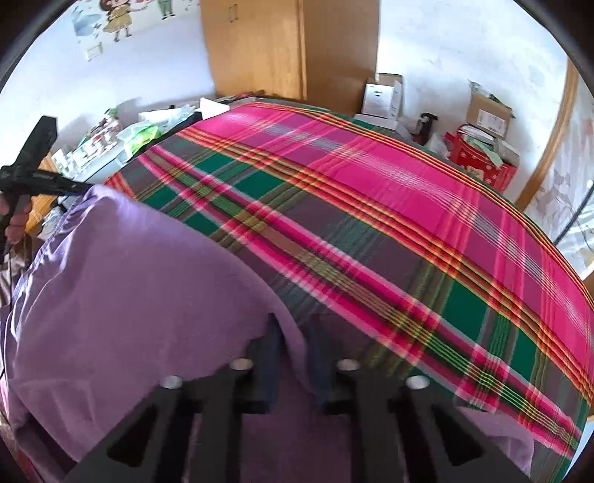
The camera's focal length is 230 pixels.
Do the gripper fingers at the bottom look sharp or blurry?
Blurry
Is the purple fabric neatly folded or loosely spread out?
Loosely spread out
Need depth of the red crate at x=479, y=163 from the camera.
58.9 cm
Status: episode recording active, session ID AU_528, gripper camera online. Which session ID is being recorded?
AU_528
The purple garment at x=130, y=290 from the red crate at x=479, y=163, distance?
101.3 cm
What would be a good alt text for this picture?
A gripper's view of a purple cloth lying on a table with a bright tartan cover, with boxes in the background.
